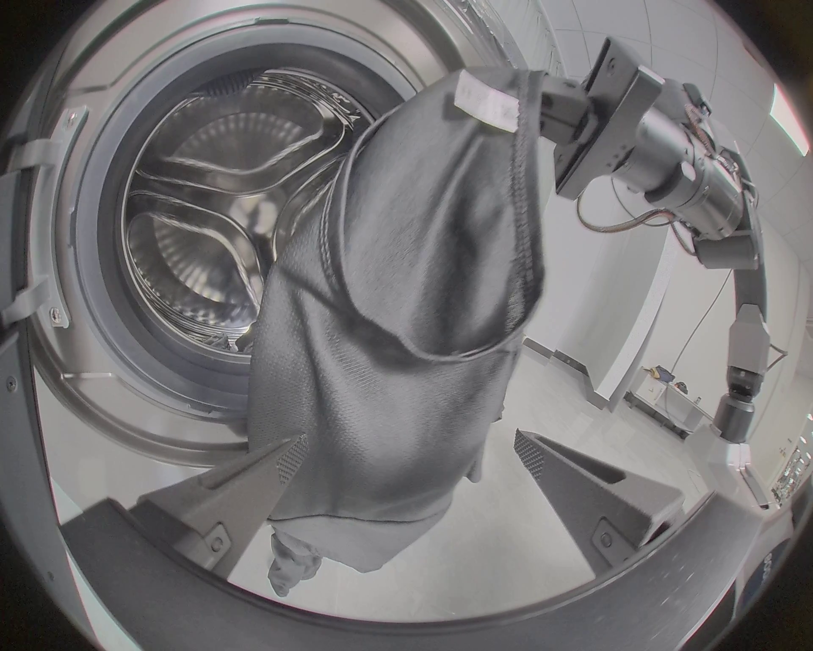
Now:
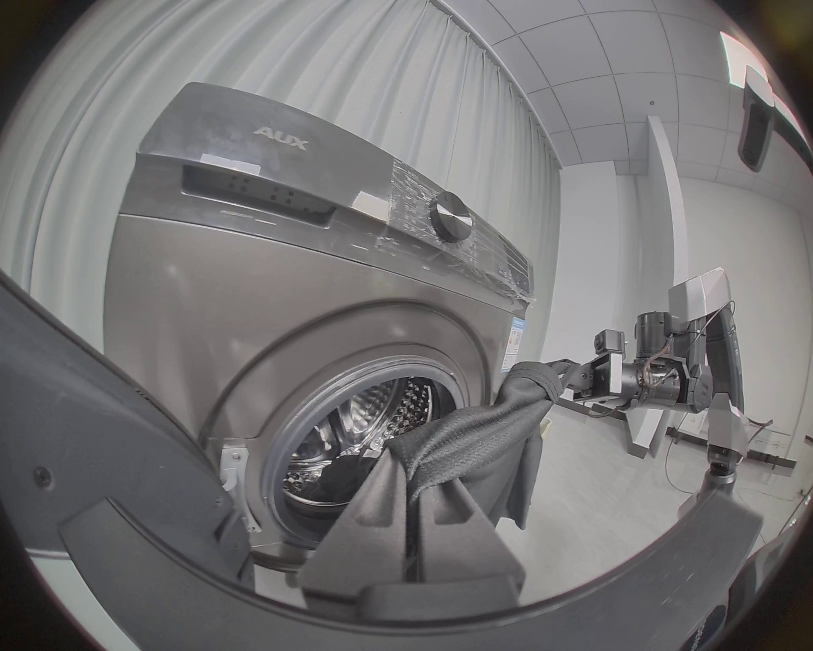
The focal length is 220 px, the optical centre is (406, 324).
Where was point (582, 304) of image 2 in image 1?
[565, 249]
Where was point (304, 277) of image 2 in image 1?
out of view
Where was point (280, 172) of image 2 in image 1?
out of view
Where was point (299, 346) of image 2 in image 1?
out of view
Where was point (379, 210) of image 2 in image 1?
out of view
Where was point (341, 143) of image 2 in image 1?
out of view
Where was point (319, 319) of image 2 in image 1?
out of view
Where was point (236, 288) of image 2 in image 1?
out of view
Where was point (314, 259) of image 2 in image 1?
out of view
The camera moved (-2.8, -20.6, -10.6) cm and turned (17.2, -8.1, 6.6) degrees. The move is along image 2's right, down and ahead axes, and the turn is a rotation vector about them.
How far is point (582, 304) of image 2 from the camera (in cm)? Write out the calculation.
In image 1: (565, 249)
Lens distortion: too large to triangulate
Depth by eye ≈ 195.7 cm
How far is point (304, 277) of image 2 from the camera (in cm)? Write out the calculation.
In image 1: out of view, so can't triangulate
Depth by eye ≈ 16.7 cm
